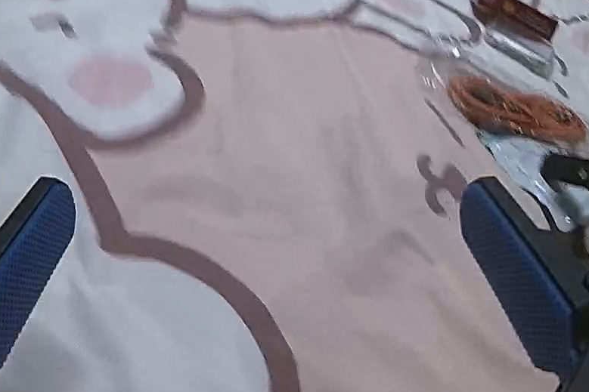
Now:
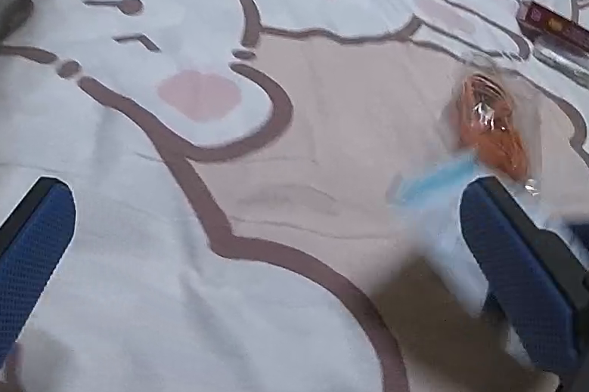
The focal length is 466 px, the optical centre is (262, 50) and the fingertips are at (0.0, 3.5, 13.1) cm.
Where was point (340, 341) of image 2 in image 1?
[229, 348]
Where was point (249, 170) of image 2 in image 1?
[152, 163]
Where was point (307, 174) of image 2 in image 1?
[213, 167]
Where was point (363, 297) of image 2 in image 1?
[257, 302]
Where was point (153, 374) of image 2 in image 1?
[26, 373]
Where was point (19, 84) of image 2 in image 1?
out of view
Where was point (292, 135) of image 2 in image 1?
[202, 125]
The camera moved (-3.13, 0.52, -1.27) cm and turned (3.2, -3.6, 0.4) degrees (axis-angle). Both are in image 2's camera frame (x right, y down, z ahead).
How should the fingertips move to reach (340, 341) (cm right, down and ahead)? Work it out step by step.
Match in image 1: (229, 348)
Lens distortion: too large to triangulate
Depth by eye ≈ 14.5 cm
Right of the camera ≈ 2.9 cm
Down from the camera ≈ 10.7 cm
From the fingertips = (right, down, depth) − fingertips = (2.9, 10.7, 14.5) − (0.0, 3.5, 13.1) = (2.9, 7.2, 1.4) cm
Would closing now pinch that exact spot? no
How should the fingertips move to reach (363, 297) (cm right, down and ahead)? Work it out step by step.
Match in image 1: (257, 302)
Lens distortion: too large to triangulate
Depth by eye ≈ 16.4 cm
Right of the camera ≈ 4.0 cm
Down from the camera ≈ 9.9 cm
From the fingertips = (right, down, depth) − fingertips = (4.0, 9.9, 16.4) − (0.0, 3.5, 13.1) = (4.0, 6.4, 3.3) cm
Would closing now pinch that exact spot? no
